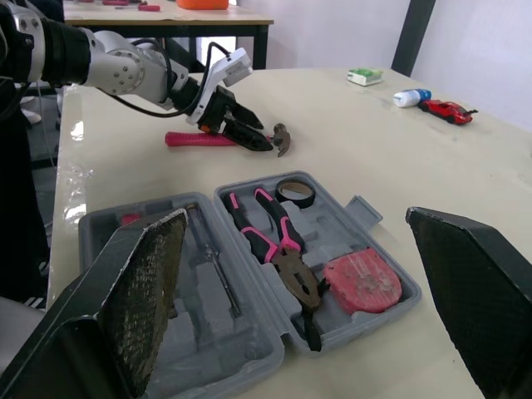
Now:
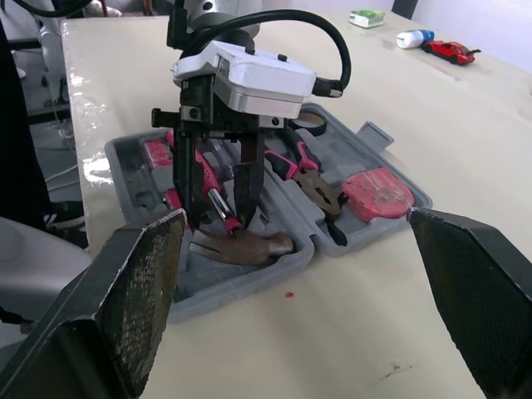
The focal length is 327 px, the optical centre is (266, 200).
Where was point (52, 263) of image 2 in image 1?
[20, 338]
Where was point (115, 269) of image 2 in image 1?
on the gripper
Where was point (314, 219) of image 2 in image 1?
[289, 314]
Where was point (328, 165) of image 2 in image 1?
[313, 244]
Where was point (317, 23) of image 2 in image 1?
moved
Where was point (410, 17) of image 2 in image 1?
[409, 75]
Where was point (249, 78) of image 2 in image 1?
moved
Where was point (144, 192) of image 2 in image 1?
hidden
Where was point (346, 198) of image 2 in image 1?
[327, 285]
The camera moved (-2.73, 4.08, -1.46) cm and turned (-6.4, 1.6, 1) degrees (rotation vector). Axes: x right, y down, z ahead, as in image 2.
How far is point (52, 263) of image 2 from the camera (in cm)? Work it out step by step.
Same point in image 1: (20, 338)
Lens distortion: small
With the camera's turn undone = (20, 338) rotated by (6.4, -1.6, -1) degrees = (18, 303)
Shift in y = 303 − 263 = 40 px
Pixels from centre = 303 − 200 = 103 px
Depth = (focal length × move down − pixels from centre × move ahead) ÷ shift = (327 × 4.08 − 103 × (-1.46)) ÷ 40 = (1334.16 − (-150.38)) ÷ 40 = 1484.54 ÷ 40 = 37.1 cm
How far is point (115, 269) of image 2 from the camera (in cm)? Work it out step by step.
Same point in image 1: it moves with the camera, so can't triangulate
Estimated depth ≈ 6.2 cm
